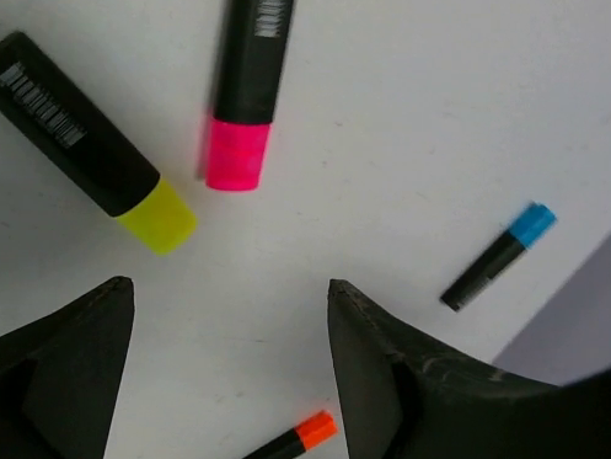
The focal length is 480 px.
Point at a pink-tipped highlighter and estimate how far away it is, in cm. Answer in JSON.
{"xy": [252, 71], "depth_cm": 18.8}
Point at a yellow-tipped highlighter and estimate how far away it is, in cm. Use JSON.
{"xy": [84, 144], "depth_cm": 17.6}
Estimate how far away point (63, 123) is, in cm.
16.9
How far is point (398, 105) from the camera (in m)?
0.253
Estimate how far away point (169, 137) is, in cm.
20.5
